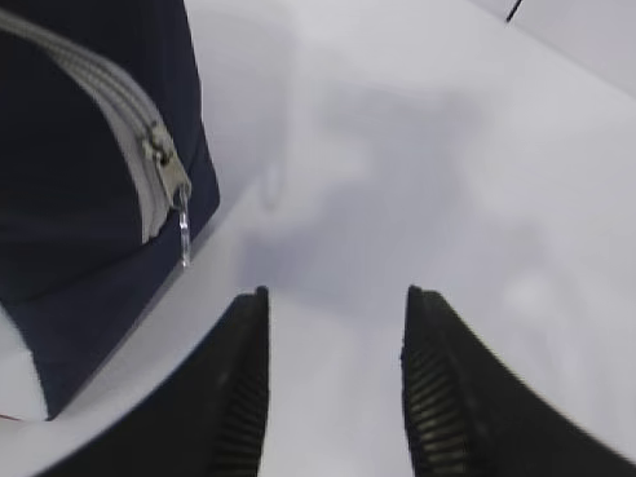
* **foreground pick, point <425, 160> vs point <353, 415>:** point <353, 415>
* **lens-to-point <60, 120> distance:** 155 millimetres
* **closest between point <350, 344> and point <529, 26>:** point <350, 344>
